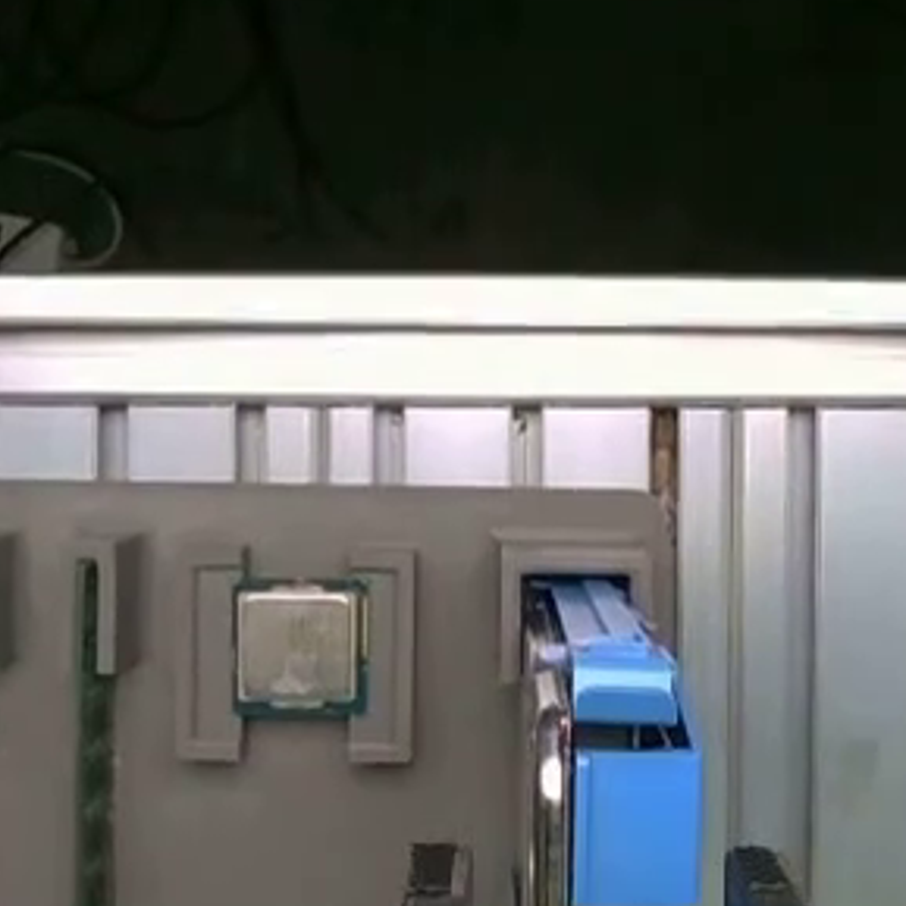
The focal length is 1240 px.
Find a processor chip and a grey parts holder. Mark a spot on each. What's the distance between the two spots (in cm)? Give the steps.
Processor chip: pixel (299, 634), depth ≈ 33.7 cm
Grey parts holder: pixel (139, 826), depth ≈ 34.9 cm
Offset in the image plane ≈ 7.4 cm
Depth offset = 34.9 - 33.7 = 1.2 cm
Distance = √(offset in the image plane² + depth offset²) = √(7.4² + 1.2²) = 7.5 cm
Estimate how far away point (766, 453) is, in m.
0.360
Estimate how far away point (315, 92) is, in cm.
118.6
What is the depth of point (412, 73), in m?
1.188
